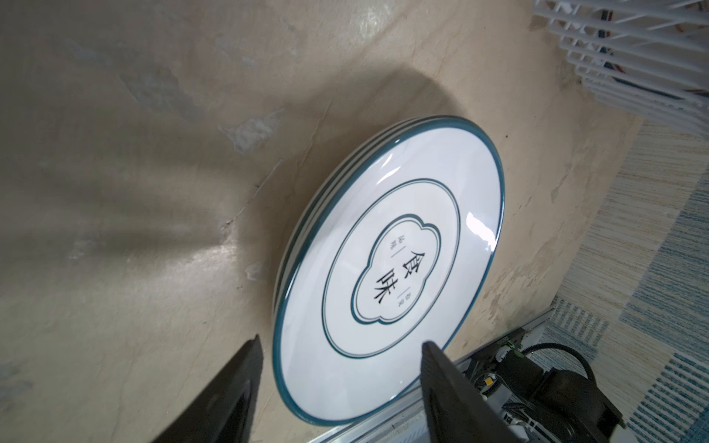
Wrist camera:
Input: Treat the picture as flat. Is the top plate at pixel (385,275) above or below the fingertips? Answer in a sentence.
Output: The top plate at pixel (385,275) appears above the fingertips in the picture.
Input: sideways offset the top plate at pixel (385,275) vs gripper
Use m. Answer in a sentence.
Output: The lateral move that lines the hand up with the top plate at pixel (385,275) is 0.029 m to the right.
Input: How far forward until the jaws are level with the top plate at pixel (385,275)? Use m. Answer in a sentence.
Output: The gripper's remaining advance to be level with the top plate at pixel (385,275) is 0.075 m.
